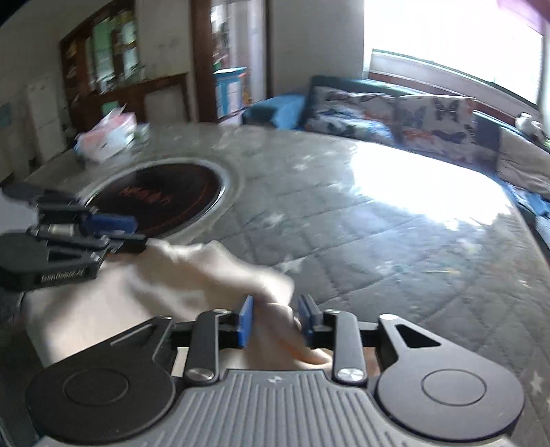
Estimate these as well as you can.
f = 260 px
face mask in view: no
